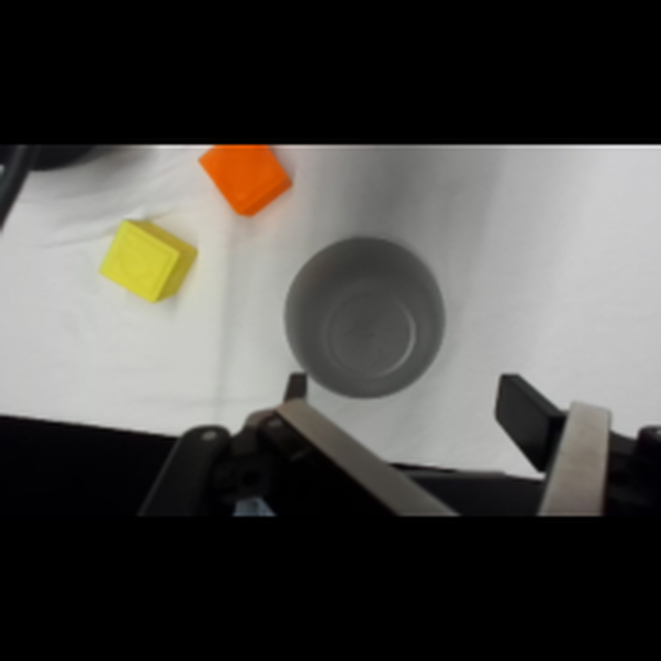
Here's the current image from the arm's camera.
The width across the grey bowl at pixel (364, 317) works out to 15.9 cm.
In camera coordinates, the grey bowl at pixel (364, 317) has a depth of 33.7 cm.
The orange cube at pixel (246, 178) is at a depth of 30.4 cm.
The orange cube at pixel (246, 178) lies at a distance from the yellow cube at pixel (146, 261) of about 11.7 cm.
